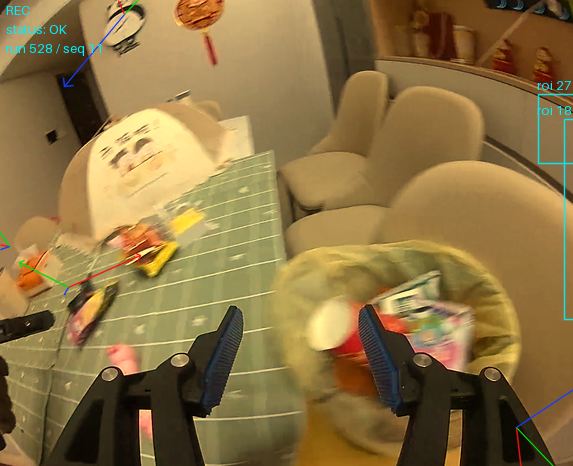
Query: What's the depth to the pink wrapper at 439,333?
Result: 8 inches
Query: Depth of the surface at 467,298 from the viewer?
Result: 9 inches
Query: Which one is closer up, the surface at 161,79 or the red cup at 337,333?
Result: The red cup at 337,333
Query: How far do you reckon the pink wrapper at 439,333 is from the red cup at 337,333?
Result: 4 inches
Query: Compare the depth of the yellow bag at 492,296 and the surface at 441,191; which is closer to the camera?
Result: The yellow bag at 492,296
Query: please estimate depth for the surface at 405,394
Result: 2 inches
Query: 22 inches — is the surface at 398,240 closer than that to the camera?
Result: Yes
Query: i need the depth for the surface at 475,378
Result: 2 inches
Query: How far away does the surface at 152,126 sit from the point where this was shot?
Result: 22 inches
